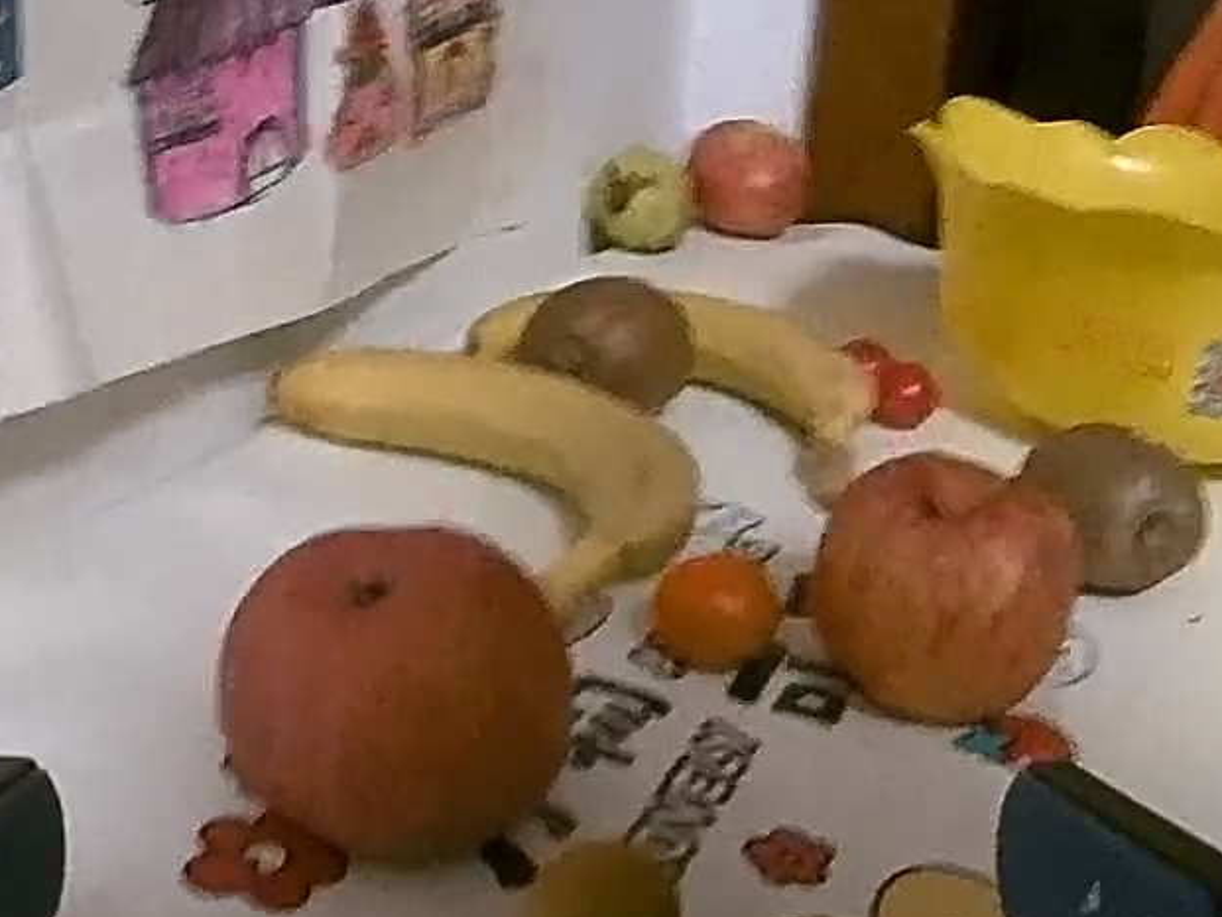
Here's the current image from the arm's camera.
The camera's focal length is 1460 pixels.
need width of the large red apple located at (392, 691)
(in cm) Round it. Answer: My estimate is 7 centimetres.
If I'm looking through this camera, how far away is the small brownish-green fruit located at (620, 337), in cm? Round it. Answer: It's about 48 centimetres away.
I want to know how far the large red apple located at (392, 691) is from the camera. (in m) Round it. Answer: Roughly 0.26 metres.
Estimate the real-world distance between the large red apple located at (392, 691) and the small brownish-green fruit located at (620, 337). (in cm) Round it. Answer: Just about 25 centimetres.
